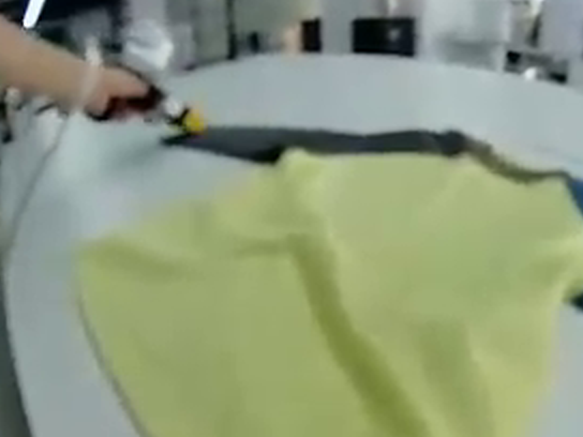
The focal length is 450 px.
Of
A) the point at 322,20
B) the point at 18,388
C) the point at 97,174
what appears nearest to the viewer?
the point at 18,388

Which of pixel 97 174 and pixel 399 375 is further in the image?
pixel 97 174

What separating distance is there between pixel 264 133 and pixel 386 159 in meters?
0.22

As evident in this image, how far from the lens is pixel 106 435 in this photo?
194 mm

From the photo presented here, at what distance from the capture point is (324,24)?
3.24 m

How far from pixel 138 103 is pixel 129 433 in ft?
1.64

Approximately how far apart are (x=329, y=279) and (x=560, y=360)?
143mm

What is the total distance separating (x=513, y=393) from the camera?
17.1 cm

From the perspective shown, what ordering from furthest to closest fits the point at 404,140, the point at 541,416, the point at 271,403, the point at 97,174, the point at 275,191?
the point at 97,174 > the point at 404,140 > the point at 275,191 > the point at 271,403 > the point at 541,416

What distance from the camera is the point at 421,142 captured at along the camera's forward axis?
1.607 feet

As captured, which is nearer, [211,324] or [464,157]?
[211,324]

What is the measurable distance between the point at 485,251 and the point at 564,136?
16.08 inches

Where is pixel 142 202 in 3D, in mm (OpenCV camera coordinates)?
(-159, -25, 465)

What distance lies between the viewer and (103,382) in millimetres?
230

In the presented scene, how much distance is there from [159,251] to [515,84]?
0.92 meters

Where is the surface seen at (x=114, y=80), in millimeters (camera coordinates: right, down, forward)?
(-241, -196, 554)

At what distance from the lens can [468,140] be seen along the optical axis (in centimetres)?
48.0

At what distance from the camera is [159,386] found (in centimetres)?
21.9

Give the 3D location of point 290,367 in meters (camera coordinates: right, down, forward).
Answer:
(-0.002, 0.073, 0.214)

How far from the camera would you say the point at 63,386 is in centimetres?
23.3

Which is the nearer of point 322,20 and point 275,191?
point 275,191

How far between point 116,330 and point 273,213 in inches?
6.20

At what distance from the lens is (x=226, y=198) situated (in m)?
0.42
